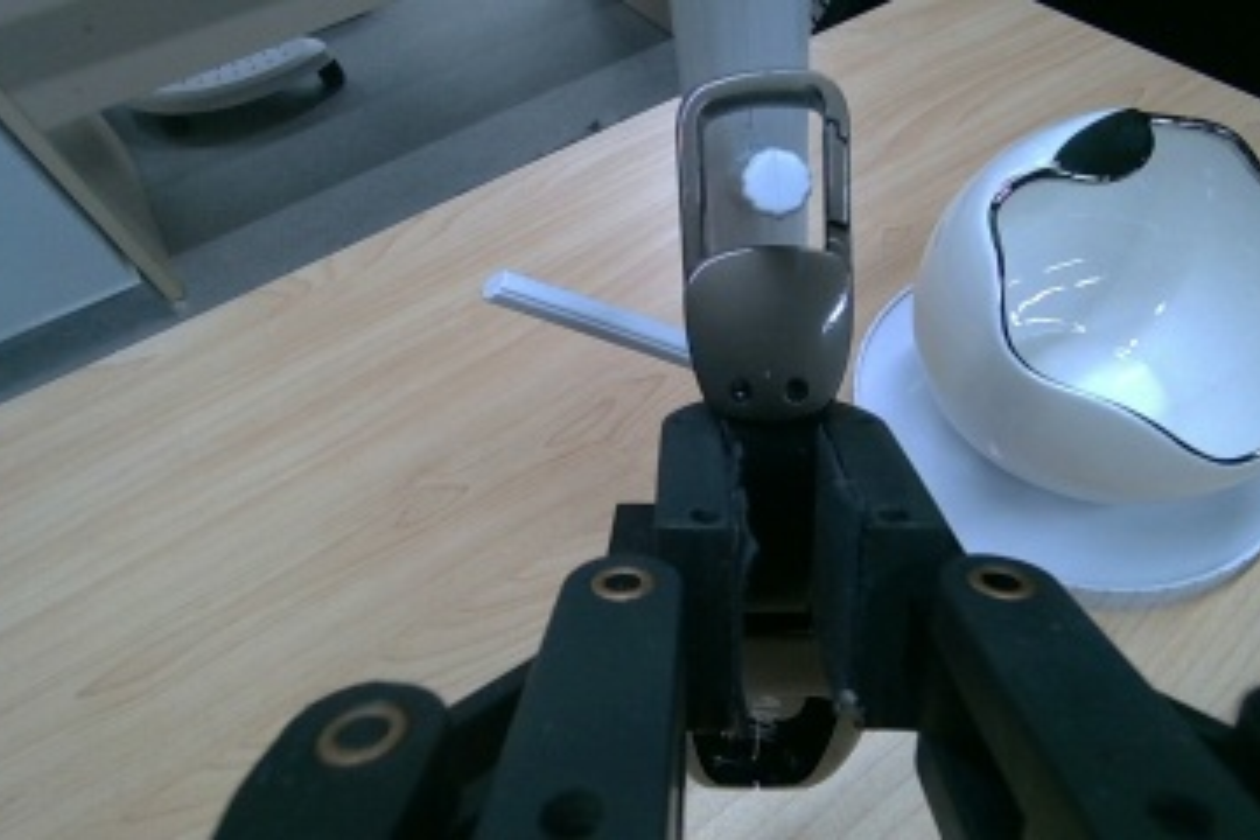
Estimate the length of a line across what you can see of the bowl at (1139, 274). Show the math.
Real span: about 12.0 cm
Edge pixels: (1113, 503), (1152, 116)
Apparent span = sqrt((1152 - 1113)^2 + (503 - 116)^2) = 389 px
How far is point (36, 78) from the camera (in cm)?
105.2
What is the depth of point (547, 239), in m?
0.404
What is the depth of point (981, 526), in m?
0.273
